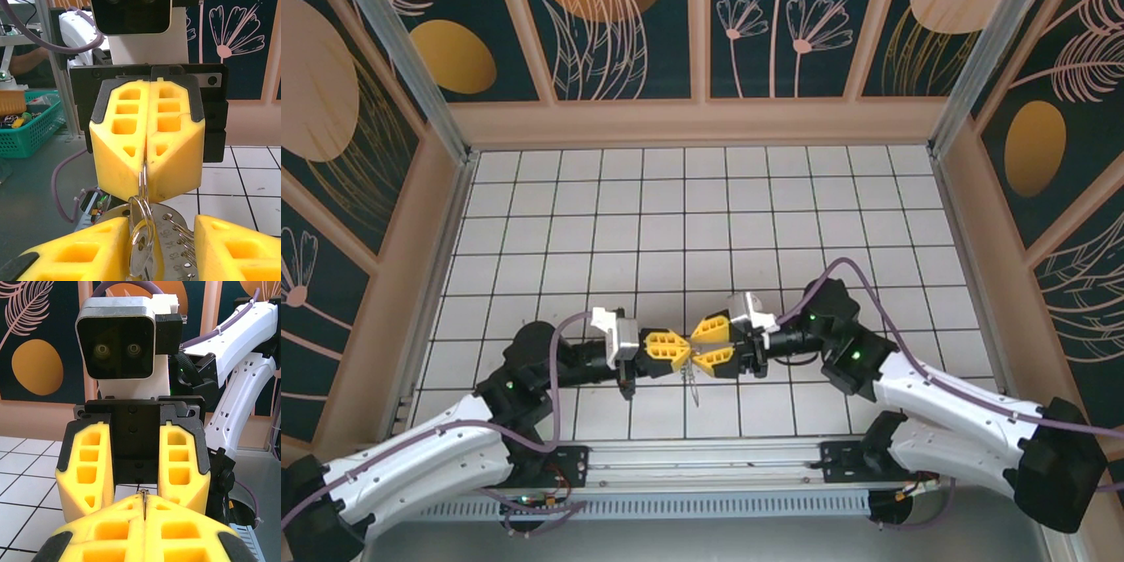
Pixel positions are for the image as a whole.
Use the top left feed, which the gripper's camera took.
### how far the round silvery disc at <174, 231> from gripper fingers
Straight-line range from the fingertips to the round silvery disc at <174, 231>: 0.9 centimetres.

